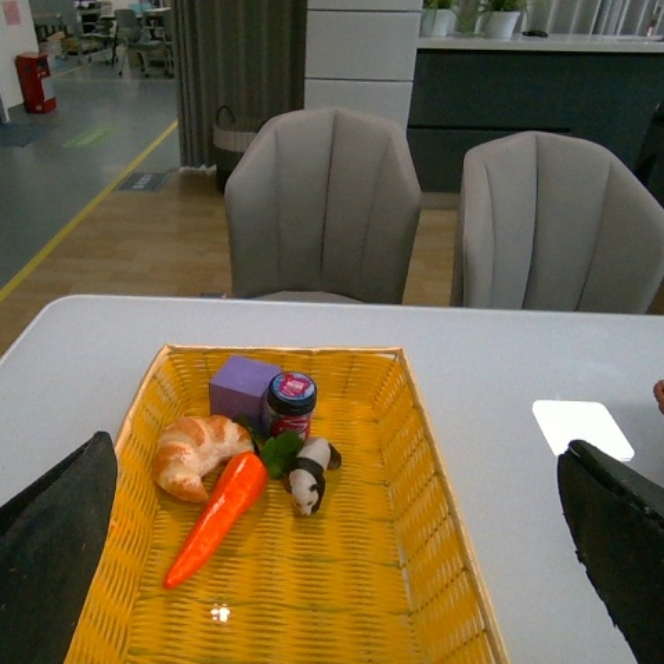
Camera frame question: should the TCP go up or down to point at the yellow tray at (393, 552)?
Pointing the TCP at the yellow tray at (393, 552) means moving it in the image down.
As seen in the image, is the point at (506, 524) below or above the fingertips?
In the image, the point at (506, 524) is below the fingertips.
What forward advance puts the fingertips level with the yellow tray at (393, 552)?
The along-axis distance from the fingertips to the yellow tray at (393, 552) works out to 9.4 inches.
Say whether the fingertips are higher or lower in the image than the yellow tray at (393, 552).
In the image, the fingertips appear higher than the yellow tray at (393, 552).
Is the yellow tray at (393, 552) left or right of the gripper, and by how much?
The left/right gap between the gripper fingers and the yellow tray at (393, 552) measures 3.4 inches right.
